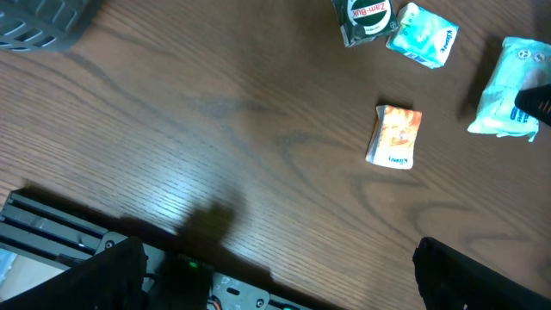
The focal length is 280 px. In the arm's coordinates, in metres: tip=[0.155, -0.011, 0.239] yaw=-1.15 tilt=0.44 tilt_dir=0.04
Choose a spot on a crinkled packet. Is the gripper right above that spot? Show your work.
Crinkled packet: at (523, 69)
Going straight down, the gripper lands at: (241, 172)
Error right in the image ~ 0.334 m
Error up in the image ~ 0.129 m
Image right, in the arm's axes = (cos(yaw), sin(yaw)) = (cos(-1.15), sin(-1.15)) = (0.408, -0.913)
Image up, in the arm's axes = (-sin(yaw), cos(yaw)) = (0.913, 0.408)
Move = error right * image right + error up * image up = 0.334 * (0.408, -0.913) + 0.129 * (0.913, 0.408) = (0.254, -0.252) m
New position = tip + move = (0.155, -0.011) + (0.254, -0.252) = (0.409, -0.263) m
Distance to move = sqrt(0.254**2 + (-0.252)**2) = 0.358 m
Lined up (within 0.02 m)? 0.358 >= 0.02, so no
